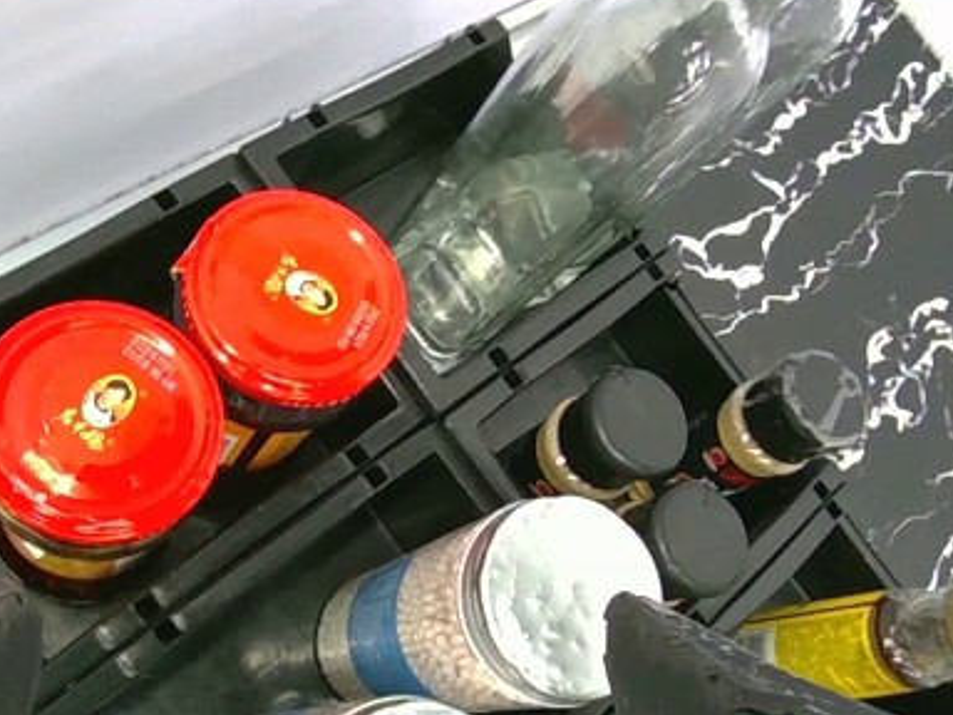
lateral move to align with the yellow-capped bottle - 7.7 in to the right
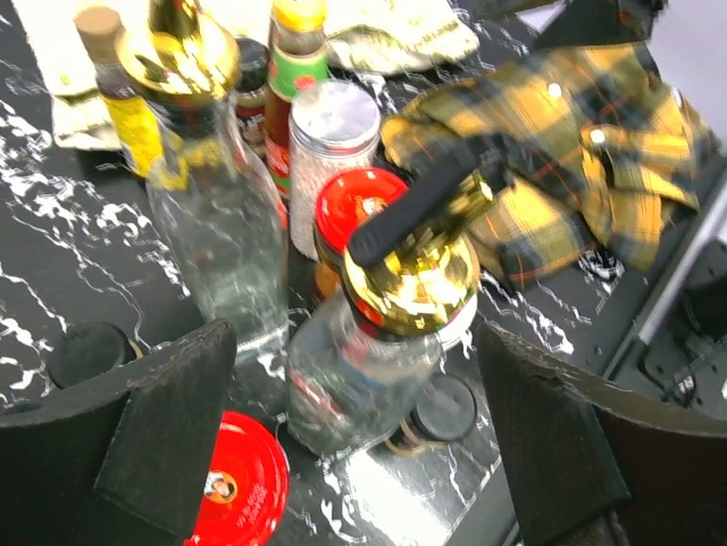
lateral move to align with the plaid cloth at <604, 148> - 9.9 in to the right
